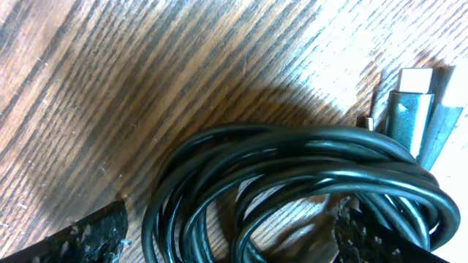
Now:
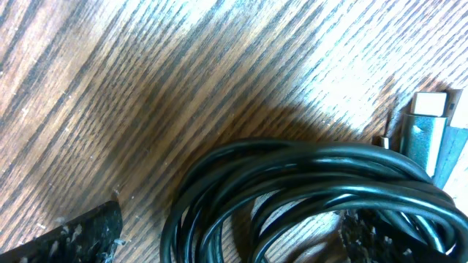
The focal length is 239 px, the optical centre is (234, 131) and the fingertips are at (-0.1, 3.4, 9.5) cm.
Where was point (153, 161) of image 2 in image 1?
[142, 136]
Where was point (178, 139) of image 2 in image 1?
[168, 113]
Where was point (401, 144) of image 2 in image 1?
[386, 124]
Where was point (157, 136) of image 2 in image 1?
[145, 110]
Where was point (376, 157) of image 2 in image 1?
[358, 139]
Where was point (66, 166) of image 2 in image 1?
[46, 141]
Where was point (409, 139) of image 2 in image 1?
[394, 118]
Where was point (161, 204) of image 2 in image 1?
[149, 184]
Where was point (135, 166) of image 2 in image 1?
[122, 142]
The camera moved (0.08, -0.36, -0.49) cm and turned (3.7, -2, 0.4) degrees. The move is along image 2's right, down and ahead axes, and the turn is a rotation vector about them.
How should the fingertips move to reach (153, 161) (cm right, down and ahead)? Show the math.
Match in image 1: (142, 136)
Lens distortion: small
Corrected for the turn = (142, 136) rotated by (-3.7, 2, -0.4) degrees = (151, 152)
Shift in y = 152 - 161 = -9 px, too small to triangulate
Estimated depth ≈ 8.9 cm
Right of the camera = (x - centre x) × depth / focal length = (153 - 234) × 8.9 / 239 = -3.0 cm
Down from the camera = (y - centre y) × depth / focal length = (161 - 131) × 8.9 / 239 = 1.1 cm
Offset = (right, down, depth) - fingertips = (-3.0, 1.1, 8.9) - (-0.1, 3.4, 9.5) = (-2.9, -2.3, -0.6) cm
Is that point where the fingertips would close? no
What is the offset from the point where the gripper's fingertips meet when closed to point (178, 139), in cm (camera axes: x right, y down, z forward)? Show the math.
Match in image 1: (168, 113)
Lens distortion: small
Corrected for the turn = (168, 113) rotated by (-3.7, 2, -0.4) degrees = (177, 129)
Shift in y = 129 - 139 = -10 px
Pixels from centre = 129 - 131 = -2 px
Depth = (focal length × move down - pixels from centre × move ahead) / shift = (239 × (-0.36) - (-2) × (-0.49)) / (-10) = (-86.04 - 0.98) / (-10) = -87.02 / (-10) = 8.7 cm
Right of the camera = (x - centre x) × depth / focal length = (178 - 234) × 8.7 / 239 = -2.0 cm
Down from the camera = (y - centre y) × depth / focal length = (139 - 131) × 8.7 / 239 = 0.3 cm
Offset = (right, down, depth) - fingertips = (-2.0, 0.3, 8.7) - (-0.1, 3.4, 9.5) = (-1.9, -3.1, -0.8) cm
Is that point where the fingertips would close? no
